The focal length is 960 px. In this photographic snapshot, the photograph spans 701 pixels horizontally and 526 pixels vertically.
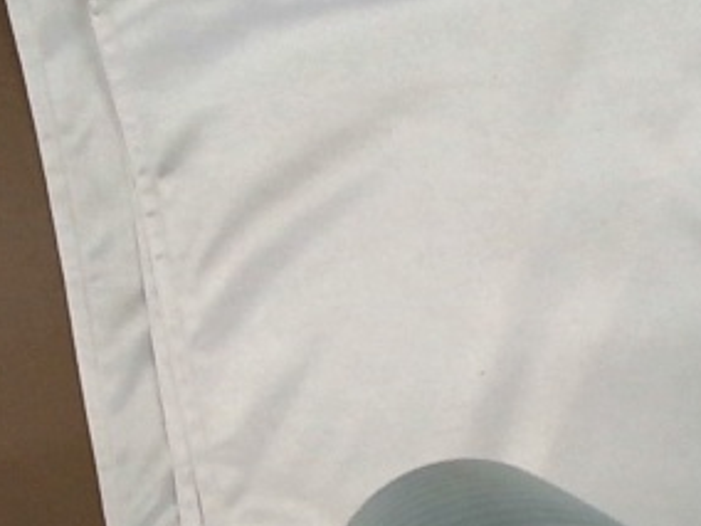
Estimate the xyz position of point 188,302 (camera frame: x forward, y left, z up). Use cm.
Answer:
(50.7, 8.5, -2.2)

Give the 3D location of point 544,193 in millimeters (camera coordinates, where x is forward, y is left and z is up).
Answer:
(508, -102, 36)

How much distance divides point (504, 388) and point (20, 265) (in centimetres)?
26.5

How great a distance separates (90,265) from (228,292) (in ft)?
0.243

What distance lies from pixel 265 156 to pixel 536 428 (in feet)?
0.672

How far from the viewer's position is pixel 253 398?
0.510m

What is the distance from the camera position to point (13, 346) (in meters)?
0.511

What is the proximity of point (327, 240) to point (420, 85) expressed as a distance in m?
0.094

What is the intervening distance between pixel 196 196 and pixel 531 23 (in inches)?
7.68

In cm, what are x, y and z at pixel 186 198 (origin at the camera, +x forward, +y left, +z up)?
(50.6, 8.5, 3.2)

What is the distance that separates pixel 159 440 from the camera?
51.1 cm

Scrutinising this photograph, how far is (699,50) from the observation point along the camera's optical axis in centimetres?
50.5

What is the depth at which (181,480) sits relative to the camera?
0.511 metres

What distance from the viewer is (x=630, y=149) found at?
0.507m

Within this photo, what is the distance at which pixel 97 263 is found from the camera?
20.02 inches

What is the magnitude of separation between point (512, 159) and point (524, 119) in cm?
2.1

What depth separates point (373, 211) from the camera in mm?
507

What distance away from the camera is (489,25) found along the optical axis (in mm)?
504
